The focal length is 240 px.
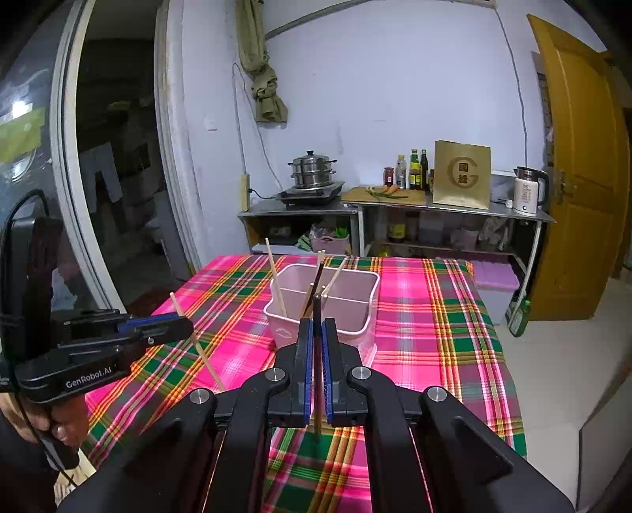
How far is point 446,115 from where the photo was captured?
1122mm

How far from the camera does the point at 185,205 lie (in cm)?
113.8

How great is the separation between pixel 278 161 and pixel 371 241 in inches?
35.62

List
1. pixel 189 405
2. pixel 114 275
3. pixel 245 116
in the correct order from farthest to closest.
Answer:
pixel 114 275 > pixel 245 116 > pixel 189 405

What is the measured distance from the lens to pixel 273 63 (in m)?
1.30

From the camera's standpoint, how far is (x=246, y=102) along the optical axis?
1285 millimetres

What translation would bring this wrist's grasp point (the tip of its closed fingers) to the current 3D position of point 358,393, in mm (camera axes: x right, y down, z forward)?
(14, 7, -57)

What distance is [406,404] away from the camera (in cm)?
6.5

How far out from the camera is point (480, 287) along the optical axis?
108.4 cm

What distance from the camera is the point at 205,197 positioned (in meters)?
1.18

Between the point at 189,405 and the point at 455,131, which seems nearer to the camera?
the point at 189,405

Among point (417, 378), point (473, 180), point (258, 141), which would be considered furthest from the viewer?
point (258, 141)

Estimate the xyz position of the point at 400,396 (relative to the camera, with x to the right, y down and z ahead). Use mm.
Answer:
(28, 43, 68)

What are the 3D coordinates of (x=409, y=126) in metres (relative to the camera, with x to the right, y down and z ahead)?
(0.594, -0.861, 1.250)

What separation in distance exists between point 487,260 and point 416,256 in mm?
494

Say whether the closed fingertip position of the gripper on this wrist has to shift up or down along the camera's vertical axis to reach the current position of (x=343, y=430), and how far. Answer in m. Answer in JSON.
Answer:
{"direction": "down", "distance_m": 0.172}

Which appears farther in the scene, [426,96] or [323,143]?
[323,143]

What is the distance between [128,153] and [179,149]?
1.90m

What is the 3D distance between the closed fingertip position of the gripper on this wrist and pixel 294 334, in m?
0.20

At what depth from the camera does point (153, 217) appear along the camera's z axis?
89.68 inches

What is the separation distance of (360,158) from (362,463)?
158.2cm

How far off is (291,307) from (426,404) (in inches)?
12.00

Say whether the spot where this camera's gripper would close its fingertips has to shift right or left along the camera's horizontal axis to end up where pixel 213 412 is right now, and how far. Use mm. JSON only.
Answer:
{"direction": "left", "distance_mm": 32}

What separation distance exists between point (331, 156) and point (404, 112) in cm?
58.3

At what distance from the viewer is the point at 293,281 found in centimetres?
37.8

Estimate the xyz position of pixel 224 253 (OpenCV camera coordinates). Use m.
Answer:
(-0.531, -0.069, 1.374)

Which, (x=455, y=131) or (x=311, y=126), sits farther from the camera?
(x=311, y=126)
